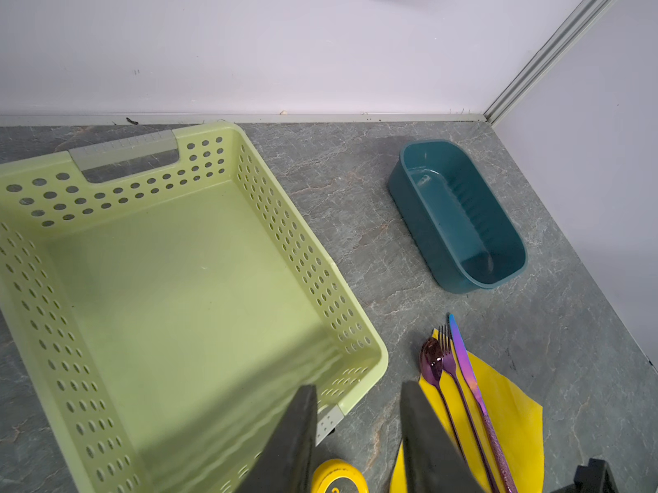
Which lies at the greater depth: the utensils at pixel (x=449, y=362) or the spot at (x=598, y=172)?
The spot at (x=598, y=172).
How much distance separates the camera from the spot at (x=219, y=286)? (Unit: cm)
Roughly 31.9 centimeters.
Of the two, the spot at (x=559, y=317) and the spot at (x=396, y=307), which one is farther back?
The spot at (x=559, y=317).
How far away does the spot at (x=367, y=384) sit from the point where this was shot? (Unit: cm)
Roughly 24.2 centimeters.
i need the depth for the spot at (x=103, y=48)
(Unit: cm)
Roughly 33.1 centimeters.
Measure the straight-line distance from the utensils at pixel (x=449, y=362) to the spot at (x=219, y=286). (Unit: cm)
Roughly 30.5 centimeters.
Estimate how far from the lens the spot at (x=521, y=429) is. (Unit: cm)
Roughly 35.3 centimeters.
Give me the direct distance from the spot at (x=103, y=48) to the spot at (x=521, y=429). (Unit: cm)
Roughly 67.2 centimeters.
